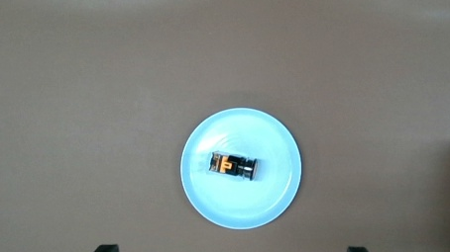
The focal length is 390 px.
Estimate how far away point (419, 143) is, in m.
0.606
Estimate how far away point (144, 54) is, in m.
0.629
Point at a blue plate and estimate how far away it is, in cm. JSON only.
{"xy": [232, 202], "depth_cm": 60.1}
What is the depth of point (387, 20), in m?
0.627
